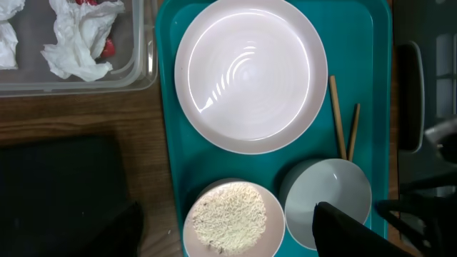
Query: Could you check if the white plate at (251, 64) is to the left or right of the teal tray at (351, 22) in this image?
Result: Left.
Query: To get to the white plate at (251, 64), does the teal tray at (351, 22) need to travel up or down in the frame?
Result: Down.
